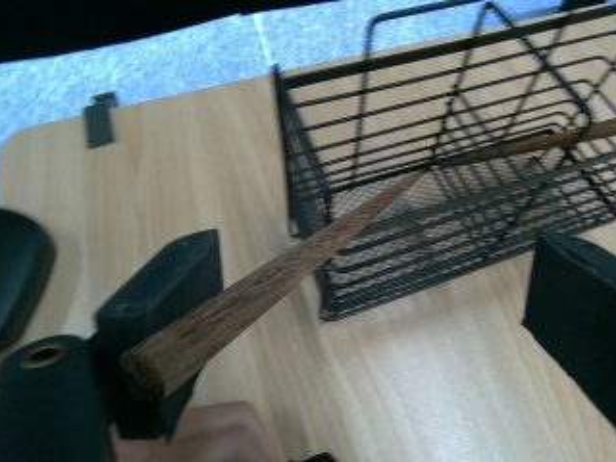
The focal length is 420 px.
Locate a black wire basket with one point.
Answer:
(468,164)

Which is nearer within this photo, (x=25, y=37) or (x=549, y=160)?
(x=549, y=160)

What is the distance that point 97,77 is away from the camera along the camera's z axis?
4.216ft

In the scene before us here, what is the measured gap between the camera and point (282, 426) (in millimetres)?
235

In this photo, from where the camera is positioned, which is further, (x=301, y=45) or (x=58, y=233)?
(x=301, y=45)

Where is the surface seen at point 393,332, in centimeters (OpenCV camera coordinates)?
(5.4, 6.3, 25.7)

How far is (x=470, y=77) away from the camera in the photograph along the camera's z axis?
363mm

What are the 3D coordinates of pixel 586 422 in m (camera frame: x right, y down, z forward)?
(0.158, 0.109, 0.225)

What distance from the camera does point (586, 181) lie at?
0.273m

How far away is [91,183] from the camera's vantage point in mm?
322

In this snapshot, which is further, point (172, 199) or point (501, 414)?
point (172, 199)

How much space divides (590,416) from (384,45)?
130.4cm

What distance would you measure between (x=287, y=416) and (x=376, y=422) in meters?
0.050

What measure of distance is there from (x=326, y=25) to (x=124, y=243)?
1285mm

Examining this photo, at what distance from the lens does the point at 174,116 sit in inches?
13.87

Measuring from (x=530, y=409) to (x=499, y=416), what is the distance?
0.019 meters

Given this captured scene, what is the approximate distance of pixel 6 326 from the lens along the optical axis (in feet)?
0.820

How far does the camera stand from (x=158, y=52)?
1326mm

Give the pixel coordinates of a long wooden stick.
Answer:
(291, 266)
